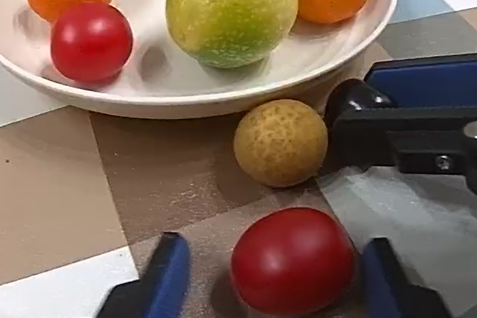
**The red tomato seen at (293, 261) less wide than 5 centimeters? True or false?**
true

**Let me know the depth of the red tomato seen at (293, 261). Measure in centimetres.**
10.6 centimeters

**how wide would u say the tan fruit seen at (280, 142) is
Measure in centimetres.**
2.9 centimeters

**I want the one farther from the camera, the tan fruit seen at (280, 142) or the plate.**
the plate

